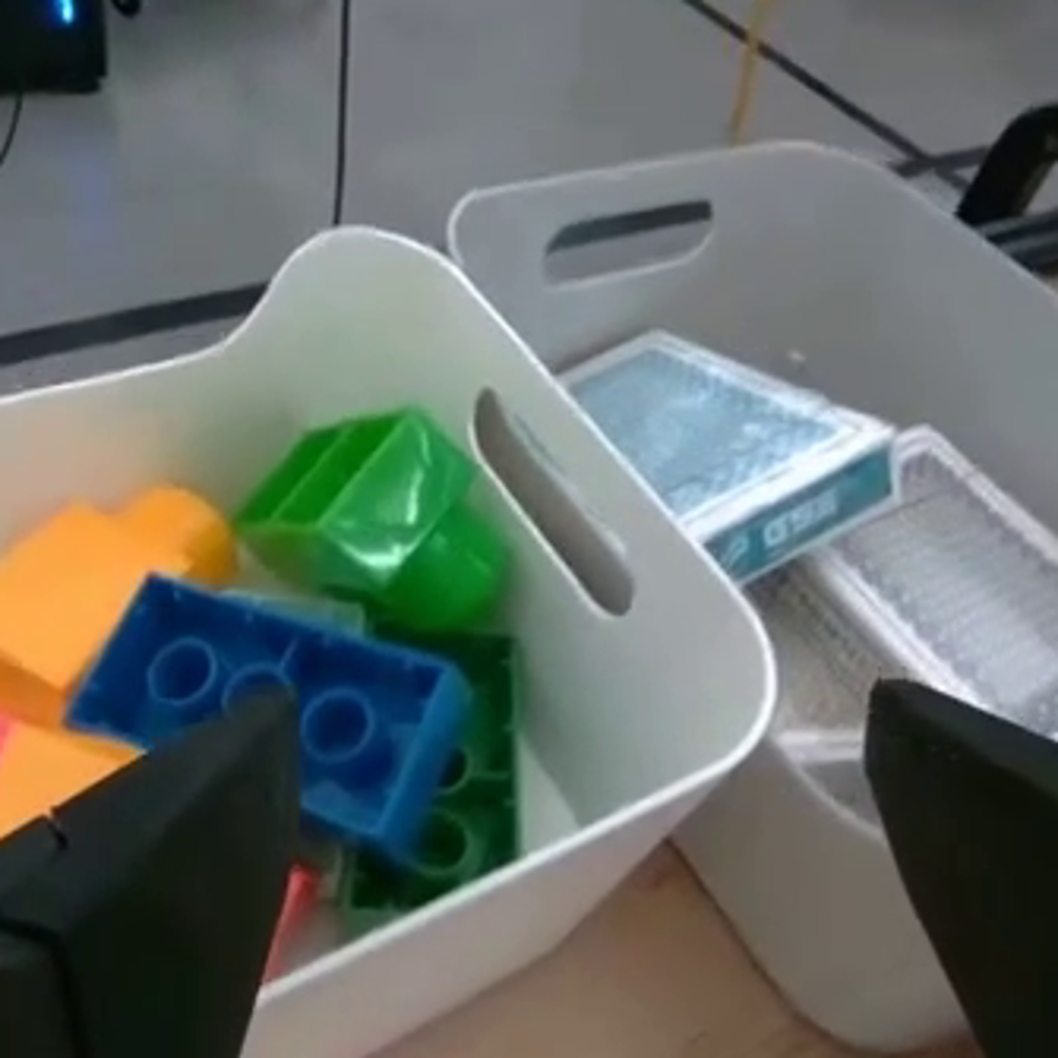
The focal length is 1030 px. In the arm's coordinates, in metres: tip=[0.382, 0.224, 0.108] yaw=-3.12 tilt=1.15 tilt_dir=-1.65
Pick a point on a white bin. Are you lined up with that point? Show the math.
White bin: at (838, 285)
Where the gripper would land, going straight down: (500, 886)
Error right in the picture ≈ 0.103 m
Error up in the picture ≈ 0.194 m
Picture right, in the arm's axes = (cos(yaw), sin(yaw)) = (cos(-3.12), sin(-3.12)) = (-1.000, -0.022)
Picture up, in the arm's axes = (-sin(yaw), cos(yaw)) = (0.022, -1.000)
Move = error right × picture right + error up × picture up = 0.103 × (-1.000, -0.022) + 0.194 × (0.022, -1.000) = (-0.099, -0.196) m
New position = tip + move = (0.382, 0.224) + (-0.099, -0.196) = (0.283, 0.028) m
Length of the move = √((-0.099)² + (-0.196)²) = 0.220 m
Lined up (within 0.02 m)? 0.220 ≥ 0.02, so no
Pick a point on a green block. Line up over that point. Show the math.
Green block: at (361, 525)
Where the gripper would land, going straight down: (500, 886)
Error right in the picture ≈ -0.024 m
Error up in the picture ≈ 0.070 m
Picture right, in the arm's axes = (cos(yaw), sin(yaw)) = (cos(-3.12), sin(-3.12)) = (-1.000, -0.022)
Picture up, in the arm's axes = (-sin(yaw), cos(yaw)) = (0.022, -1.000)
Move = error right × picture right + error up × picture up = -0.024 × (-1.000, -0.022) + 0.070 × (0.022, -1.000) = (0.026, -0.069) m
New position = tip + move = (0.382, 0.224) + (0.026, -0.069) = (0.408, 0.155) m
Length of the move = √(0.026² + (-0.069)²) = 0.074 m
Lined up to begin with (within 0.02 m)? 0.074 ≥ 0.02, so no
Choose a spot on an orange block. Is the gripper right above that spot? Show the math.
Orange block: at (30, 617)
Where the gripper would land, going straight down: (500, 886)
Error right in the picture ≈ -0.083 m
Error up in the picture ≈ 0.063 m
Picture right, in the arm's axes = (cos(yaw), sin(yaw)) = (cos(-3.12), sin(-3.12)) = (-1.000, -0.022)
Picture up, in the arm's axes = (-sin(yaw), cos(yaw)) = (0.022, -1.000)
Move = error right × picture right + error up × picture up = -0.083 × (-1.000, -0.022) + 0.063 × (0.022, -1.000) = (0.084, -0.061) m
New position = tip + move = (0.382, 0.224) + (0.084, -0.061) = (0.466, 0.163) m
Length of the move = √(0.084² + (-0.061)²) = 0.104 m
Lined up (within 0.02 m)? 0.104 ≥ 0.02, so no
